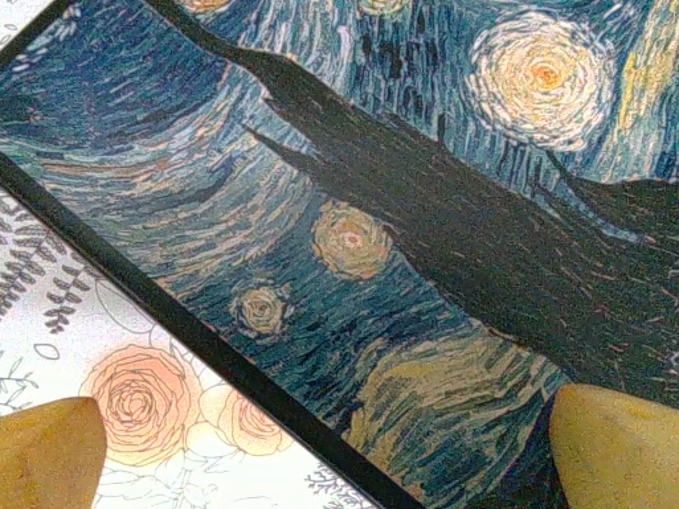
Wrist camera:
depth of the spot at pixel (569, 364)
9.8 centimetres.

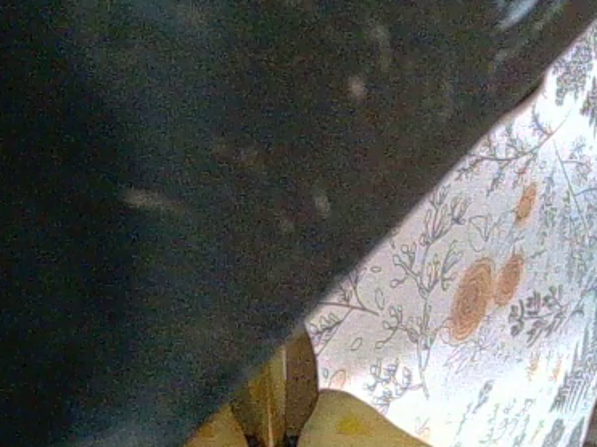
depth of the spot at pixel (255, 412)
9.1 centimetres.

